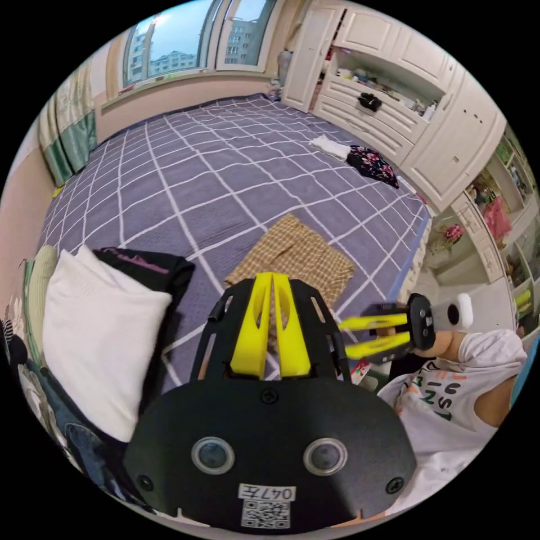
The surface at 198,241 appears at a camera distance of 0.352m.
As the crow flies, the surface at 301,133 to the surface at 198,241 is 1.020m.
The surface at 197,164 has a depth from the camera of 0.479m.
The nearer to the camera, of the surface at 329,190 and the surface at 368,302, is the surface at 368,302.
